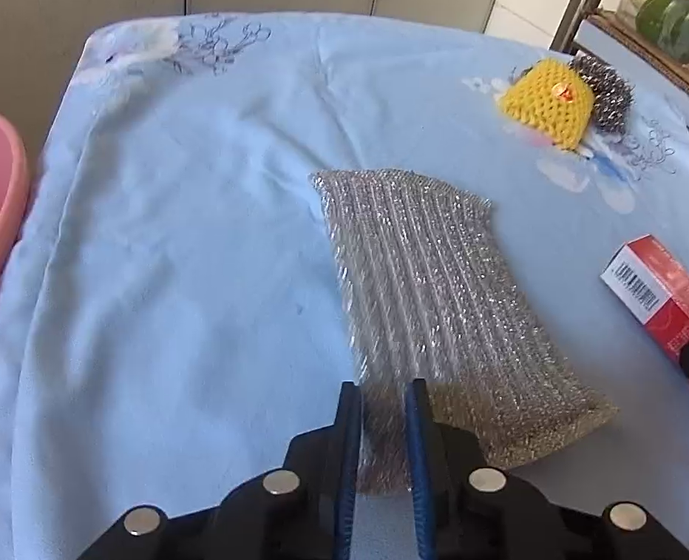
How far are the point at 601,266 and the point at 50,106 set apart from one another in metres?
0.825

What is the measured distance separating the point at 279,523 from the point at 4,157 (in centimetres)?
24.4

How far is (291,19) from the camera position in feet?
0.987

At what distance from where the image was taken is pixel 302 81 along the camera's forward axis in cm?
26.8

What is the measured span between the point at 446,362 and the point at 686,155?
1.113ft

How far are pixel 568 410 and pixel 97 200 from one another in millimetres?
212

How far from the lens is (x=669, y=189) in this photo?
0.910ft

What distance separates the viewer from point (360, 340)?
150 millimetres

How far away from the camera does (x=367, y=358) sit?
0.146m

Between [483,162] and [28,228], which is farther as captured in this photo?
[483,162]

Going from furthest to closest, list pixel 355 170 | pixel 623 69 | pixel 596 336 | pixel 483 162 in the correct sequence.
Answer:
pixel 623 69, pixel 483 162, pixel 355 170, pixel 596 336

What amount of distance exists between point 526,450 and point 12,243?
8.46 inches

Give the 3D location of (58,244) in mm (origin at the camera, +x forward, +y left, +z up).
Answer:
(160, 118, 14)

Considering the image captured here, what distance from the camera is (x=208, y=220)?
18.9 centimetres

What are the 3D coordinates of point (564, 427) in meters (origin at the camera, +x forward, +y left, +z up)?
(0.137, -0.074, -0.051)

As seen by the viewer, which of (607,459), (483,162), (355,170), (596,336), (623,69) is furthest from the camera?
(623,69)

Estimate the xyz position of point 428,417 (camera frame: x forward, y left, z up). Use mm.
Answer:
(101, -19, -32)

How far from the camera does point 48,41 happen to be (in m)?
0.543

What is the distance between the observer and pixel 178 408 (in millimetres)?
137

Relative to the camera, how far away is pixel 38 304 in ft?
0.465

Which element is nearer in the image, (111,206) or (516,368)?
(516,368)

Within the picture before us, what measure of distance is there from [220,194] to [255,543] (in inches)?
6.45

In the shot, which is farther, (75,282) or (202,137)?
(202,137)
